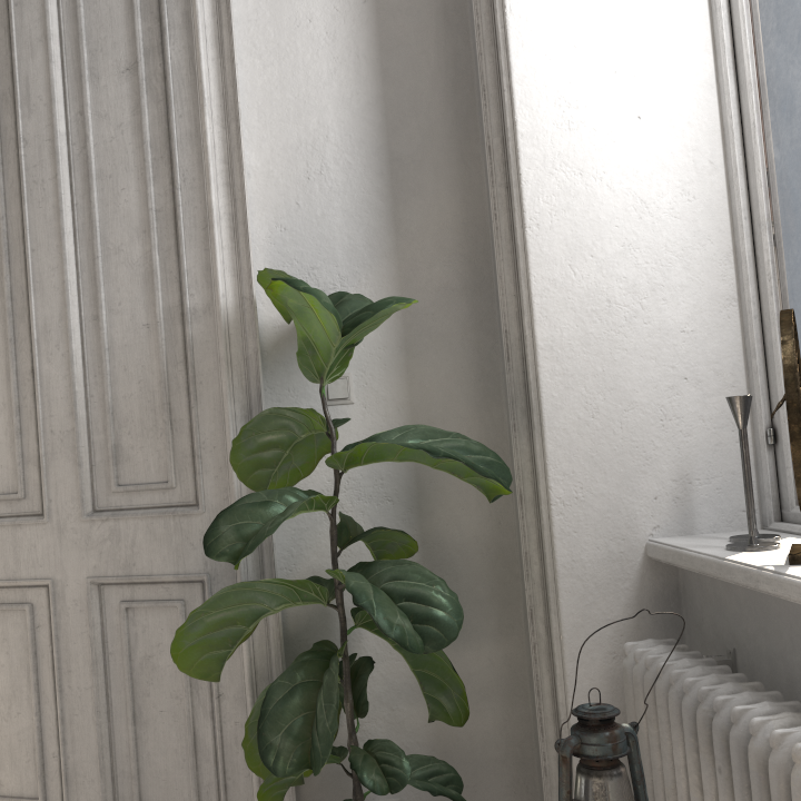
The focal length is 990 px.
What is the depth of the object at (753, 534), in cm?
198.1
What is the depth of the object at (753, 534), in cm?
186.3
